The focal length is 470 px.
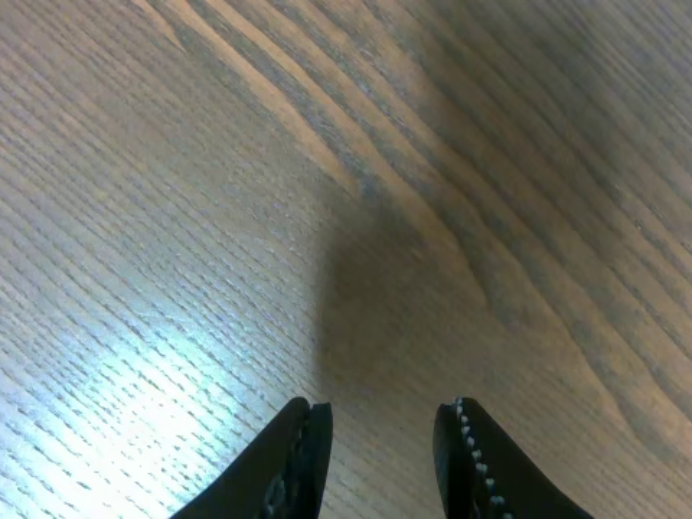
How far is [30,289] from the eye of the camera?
15.6 cm

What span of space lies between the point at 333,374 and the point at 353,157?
0.248 feet

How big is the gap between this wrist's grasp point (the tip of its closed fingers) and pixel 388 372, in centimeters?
7.0

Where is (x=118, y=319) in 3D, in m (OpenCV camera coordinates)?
(-0.074, 0.019, 0.158)

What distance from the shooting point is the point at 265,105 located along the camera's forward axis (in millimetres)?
163

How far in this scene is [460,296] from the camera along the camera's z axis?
0.548ft

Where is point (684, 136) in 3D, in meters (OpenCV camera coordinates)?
(0.135, -0.049, 0.175)

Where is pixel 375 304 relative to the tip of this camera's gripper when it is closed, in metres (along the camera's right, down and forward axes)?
(0.004, -0.018, 0.070)

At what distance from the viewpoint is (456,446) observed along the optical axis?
0.294 ft

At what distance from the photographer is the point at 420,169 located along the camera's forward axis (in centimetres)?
16.7

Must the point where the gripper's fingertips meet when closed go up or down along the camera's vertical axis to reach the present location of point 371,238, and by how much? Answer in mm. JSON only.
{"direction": "up", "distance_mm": 41}

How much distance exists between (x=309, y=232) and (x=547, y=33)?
117 mm

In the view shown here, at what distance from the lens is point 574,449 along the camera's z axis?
16.9cm

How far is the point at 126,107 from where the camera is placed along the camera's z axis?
0.523 feet

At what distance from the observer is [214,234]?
16.1 centimetres

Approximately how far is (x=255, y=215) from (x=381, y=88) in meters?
0.063

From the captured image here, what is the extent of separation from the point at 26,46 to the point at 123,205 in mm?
58

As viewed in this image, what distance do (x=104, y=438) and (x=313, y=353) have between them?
72 mm

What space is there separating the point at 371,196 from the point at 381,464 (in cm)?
9.4

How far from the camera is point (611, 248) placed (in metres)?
0.172

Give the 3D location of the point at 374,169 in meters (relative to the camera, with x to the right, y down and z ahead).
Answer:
(0.010, -0.032, 0.165)

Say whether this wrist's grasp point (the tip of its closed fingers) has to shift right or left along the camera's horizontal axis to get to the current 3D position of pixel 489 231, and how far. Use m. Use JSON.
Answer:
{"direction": "right", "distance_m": 0.046}
